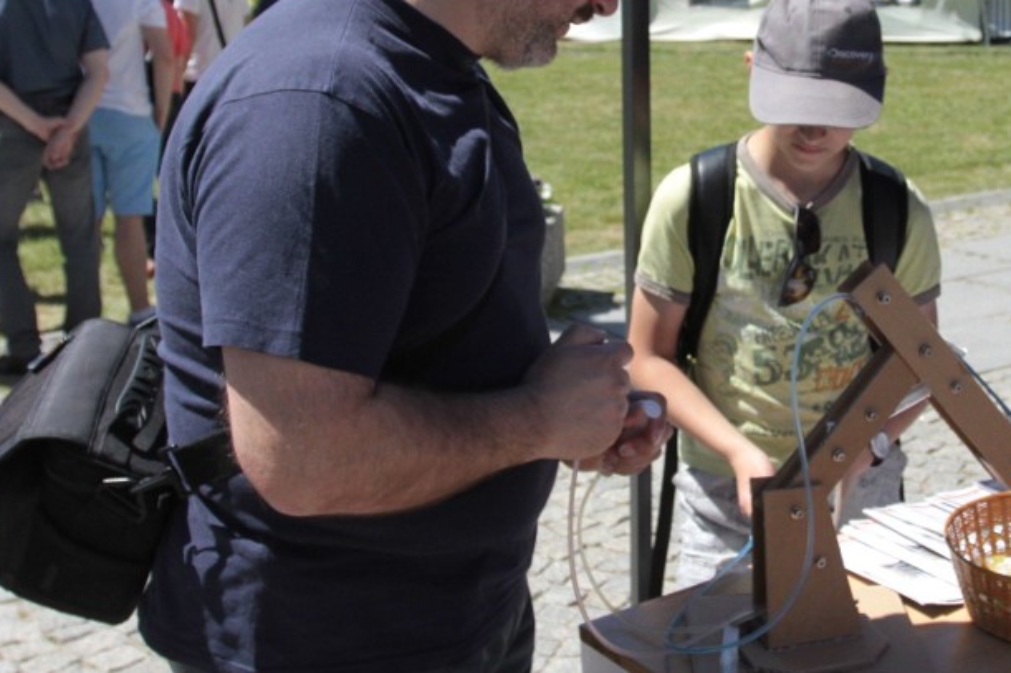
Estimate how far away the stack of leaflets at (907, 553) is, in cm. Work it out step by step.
Opposite edges: (846, 568), (993, 489)
True size ≈ 25.9 cm
Size in the image = √((993 − 846)² + (568 − 489)²) = 167 px
Focal length ≈ 1380 px
Depth = focal length × true size / size in the image = 1380 × 25.9 / 167 = 214.0 cm
